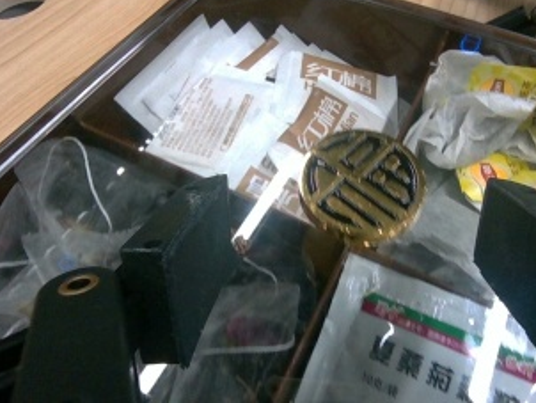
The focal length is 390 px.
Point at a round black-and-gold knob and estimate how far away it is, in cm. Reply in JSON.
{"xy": [364, 187], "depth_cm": 9.6}
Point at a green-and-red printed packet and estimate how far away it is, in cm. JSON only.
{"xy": [414, 341], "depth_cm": 11.6}
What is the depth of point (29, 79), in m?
0.241
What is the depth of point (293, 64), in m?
0.202
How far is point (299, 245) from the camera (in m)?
0.133
